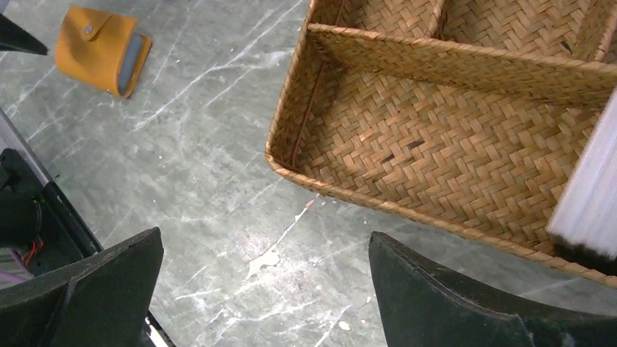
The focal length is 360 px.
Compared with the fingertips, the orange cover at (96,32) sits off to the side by 7.2 in to the left.
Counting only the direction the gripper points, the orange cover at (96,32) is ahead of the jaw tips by 11.0 in.
